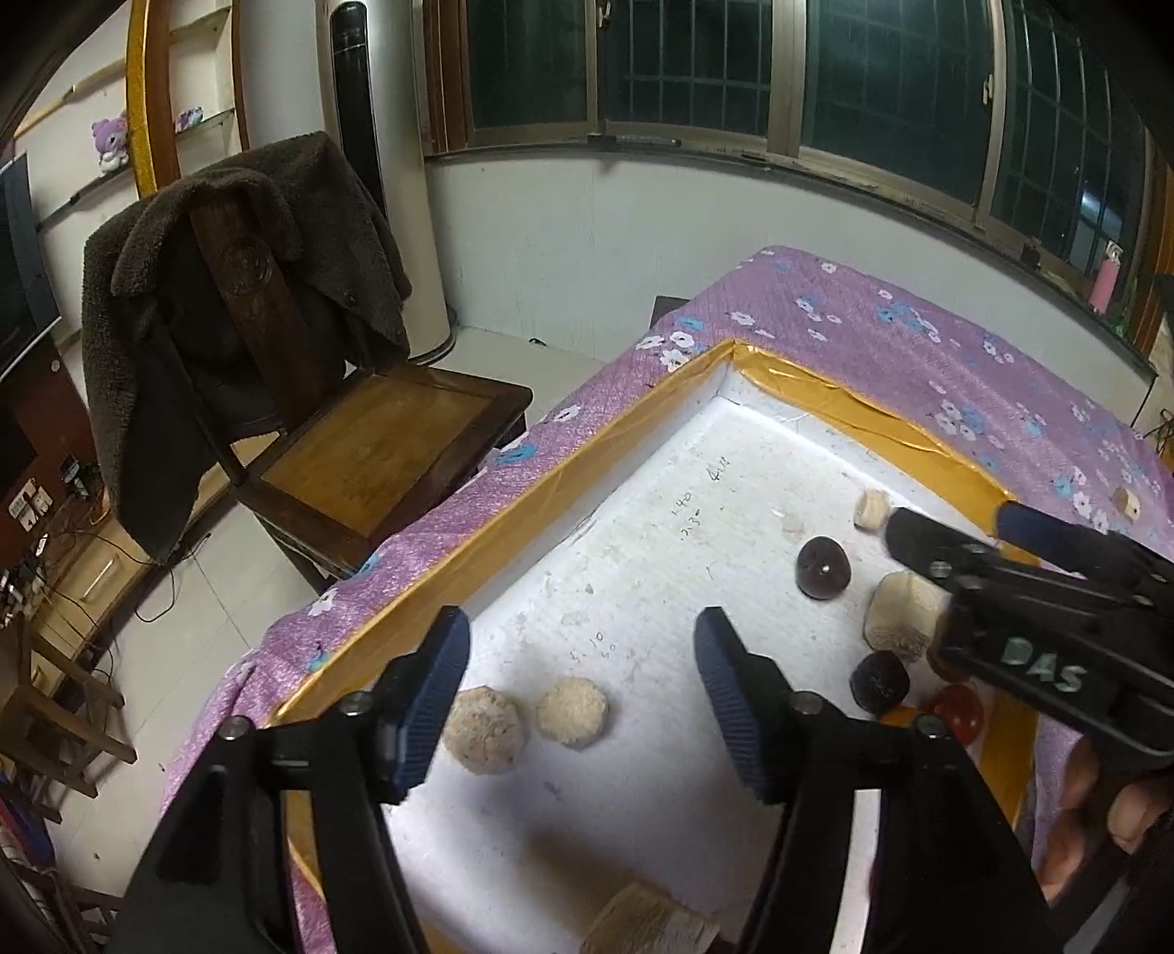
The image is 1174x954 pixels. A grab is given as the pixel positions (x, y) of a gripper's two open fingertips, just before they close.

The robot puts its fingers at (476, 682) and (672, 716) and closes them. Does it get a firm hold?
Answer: No

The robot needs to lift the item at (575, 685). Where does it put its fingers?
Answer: [[569, 660], [574, 778]]

